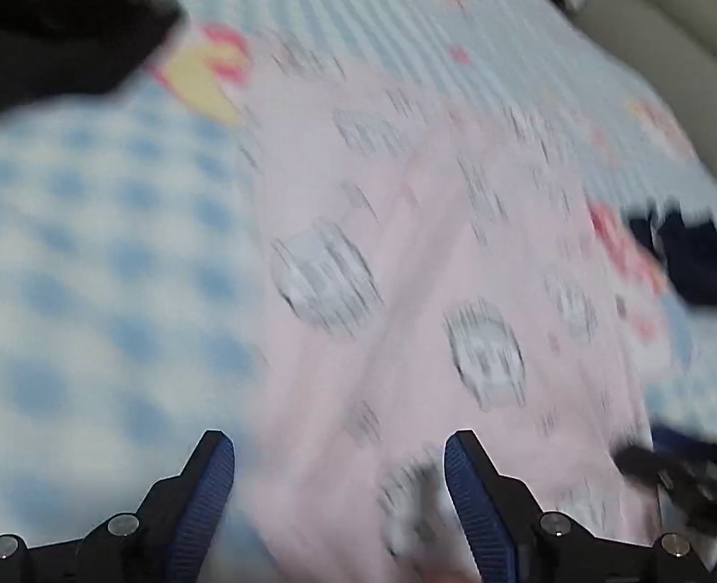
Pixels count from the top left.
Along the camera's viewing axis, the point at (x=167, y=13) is 22.9 centimetres out.
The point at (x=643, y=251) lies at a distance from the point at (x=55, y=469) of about 49.3 centimetres.
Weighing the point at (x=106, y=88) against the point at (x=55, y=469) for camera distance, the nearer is the point at (x=55, y=469).
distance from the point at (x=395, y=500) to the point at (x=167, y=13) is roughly 30.8 centimetres
